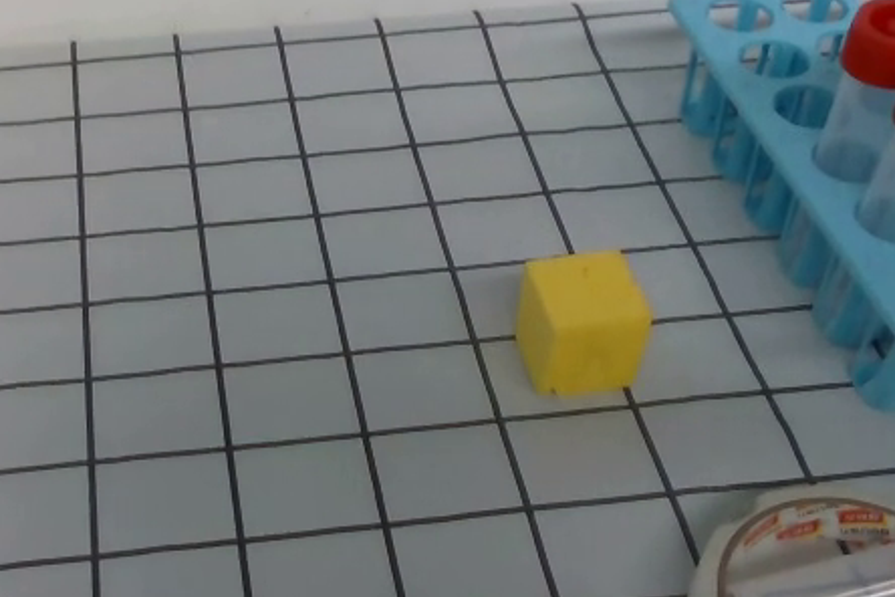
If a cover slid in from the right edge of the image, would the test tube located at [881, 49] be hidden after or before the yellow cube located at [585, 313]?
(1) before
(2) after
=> 1
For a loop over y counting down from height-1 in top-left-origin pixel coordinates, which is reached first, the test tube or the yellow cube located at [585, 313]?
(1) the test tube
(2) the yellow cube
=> 2
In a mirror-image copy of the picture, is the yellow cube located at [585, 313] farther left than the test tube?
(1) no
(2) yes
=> 1
